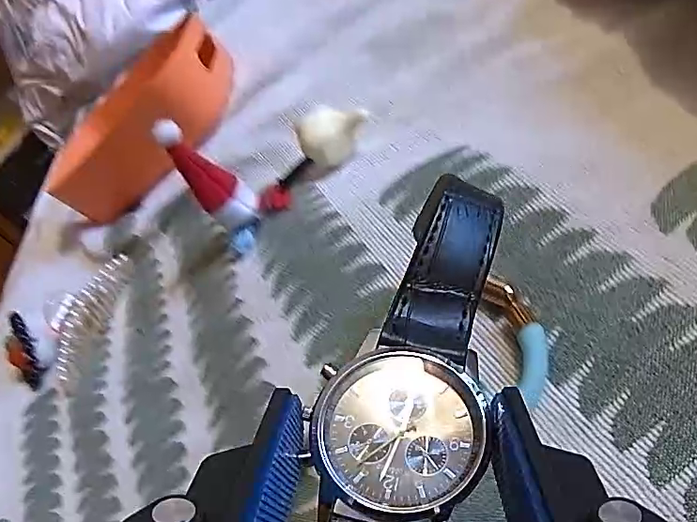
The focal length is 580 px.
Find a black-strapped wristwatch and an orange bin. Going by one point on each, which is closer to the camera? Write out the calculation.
Black-strapped wristwatch: at (401, 434), depth ≈ 10.9 cm
Orange bin: at (114, 158), depth ≈ 43.4 cm
Compare the depths: 10.9 < 43.4
Closer to the camera: black-strapped wristwatch
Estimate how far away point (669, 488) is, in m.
0.133
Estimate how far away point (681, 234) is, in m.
0.177
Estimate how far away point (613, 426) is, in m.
0.153
